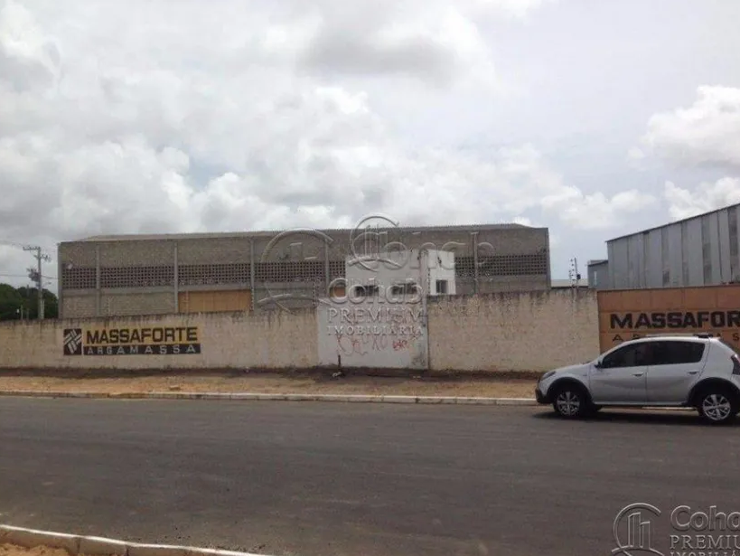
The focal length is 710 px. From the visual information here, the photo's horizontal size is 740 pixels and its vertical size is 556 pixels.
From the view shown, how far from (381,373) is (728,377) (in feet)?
38.3

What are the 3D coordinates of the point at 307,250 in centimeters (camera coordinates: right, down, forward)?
(-464, -202, 5294)

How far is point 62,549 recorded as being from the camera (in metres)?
6.29

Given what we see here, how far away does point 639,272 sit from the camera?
4526cm

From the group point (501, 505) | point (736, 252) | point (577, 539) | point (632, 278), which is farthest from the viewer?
point (632, 278)

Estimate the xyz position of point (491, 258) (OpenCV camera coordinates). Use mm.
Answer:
(9147, -1487, 53174)

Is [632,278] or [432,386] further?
[632,278]

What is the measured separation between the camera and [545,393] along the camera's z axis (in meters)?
13.4

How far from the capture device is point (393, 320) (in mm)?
22090

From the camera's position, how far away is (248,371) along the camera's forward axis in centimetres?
2429

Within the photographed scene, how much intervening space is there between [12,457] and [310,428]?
4730mm

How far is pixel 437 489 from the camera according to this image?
25.4 feet

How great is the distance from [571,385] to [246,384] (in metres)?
11.6

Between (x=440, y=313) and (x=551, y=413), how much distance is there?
7.79 meters

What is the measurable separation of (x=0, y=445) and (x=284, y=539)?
7463mm

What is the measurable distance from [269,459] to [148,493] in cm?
201

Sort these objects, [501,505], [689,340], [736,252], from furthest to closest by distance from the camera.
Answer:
[736,252] > [689,340] > [501,505]

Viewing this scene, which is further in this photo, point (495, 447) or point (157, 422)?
point (157, 422)

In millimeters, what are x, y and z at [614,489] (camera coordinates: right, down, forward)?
(2590, 2237, 7493)

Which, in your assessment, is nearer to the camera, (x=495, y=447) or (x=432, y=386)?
(x=495, y=447)

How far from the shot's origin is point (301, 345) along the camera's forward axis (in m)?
23.5

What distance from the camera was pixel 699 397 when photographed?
476 inches

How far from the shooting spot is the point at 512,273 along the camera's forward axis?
53444 mm
